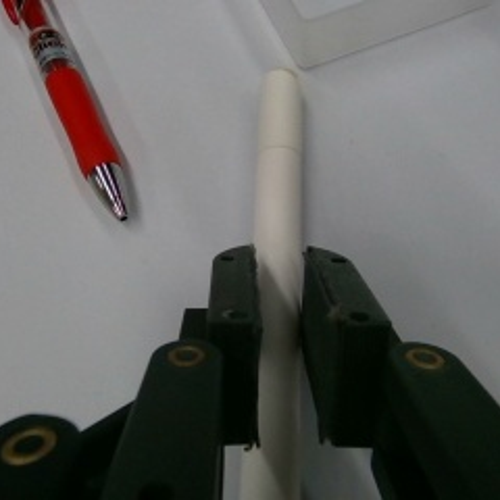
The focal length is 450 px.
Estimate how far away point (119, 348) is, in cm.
11.8
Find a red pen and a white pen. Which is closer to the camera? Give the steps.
Red pen: at (65, 98), depth ≈ 13.5 cm
White pen: at (278, 165), depth ≈ 11.5 cm
Comparison: 11.5 < 13.5
Closer to the camera: white pen
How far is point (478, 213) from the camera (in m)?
0.123
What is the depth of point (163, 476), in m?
0.047
